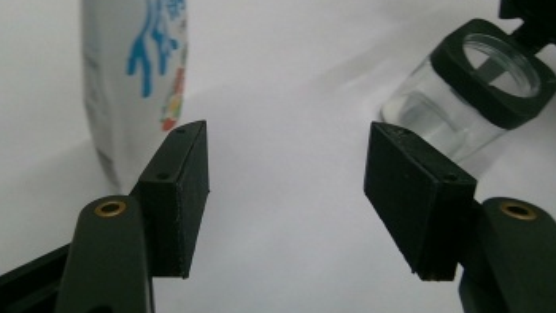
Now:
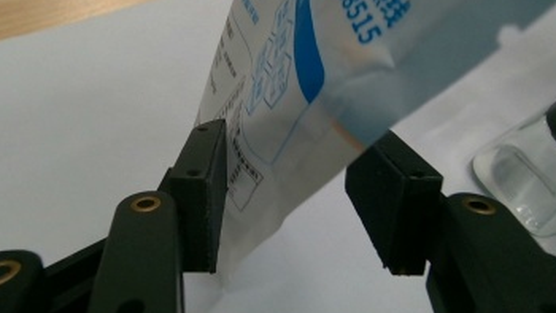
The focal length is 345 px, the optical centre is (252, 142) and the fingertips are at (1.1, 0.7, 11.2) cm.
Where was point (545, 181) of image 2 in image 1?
[449, 122]
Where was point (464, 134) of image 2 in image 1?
[375, 85]
